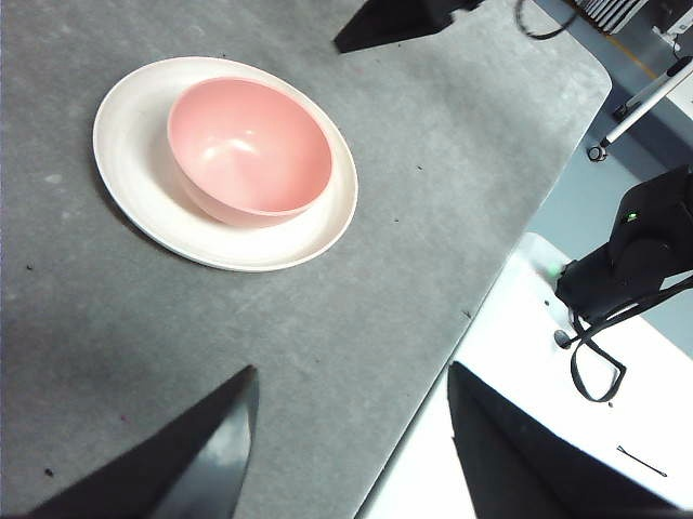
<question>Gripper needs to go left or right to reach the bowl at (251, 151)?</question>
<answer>Pretty sure it's left.</answer>
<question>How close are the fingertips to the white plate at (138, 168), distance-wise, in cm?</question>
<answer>About 30.2 cm from the white plate at (138, 168).</answer>
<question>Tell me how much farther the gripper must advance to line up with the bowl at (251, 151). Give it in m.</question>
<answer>Something like 0.312 m.</answer>
